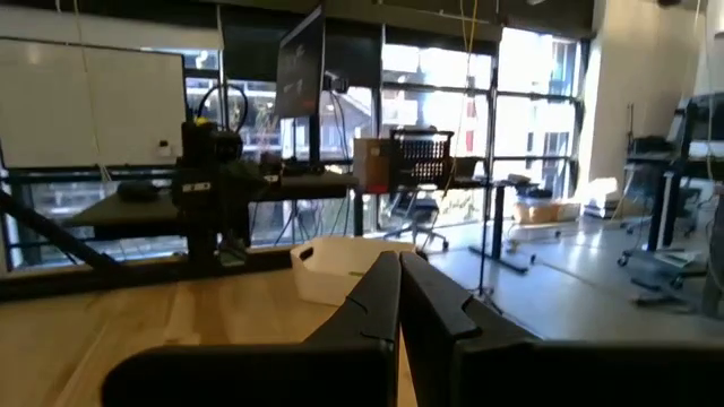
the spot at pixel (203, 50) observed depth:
2.932 m.
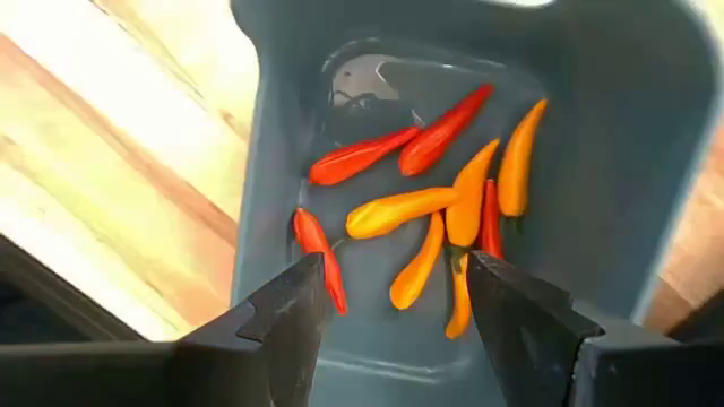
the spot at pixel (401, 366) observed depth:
0.209 m.
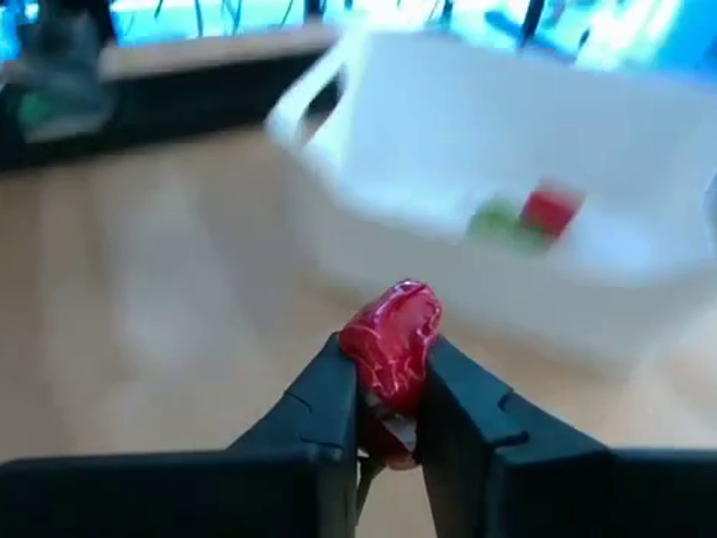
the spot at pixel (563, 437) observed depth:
0.063 m.
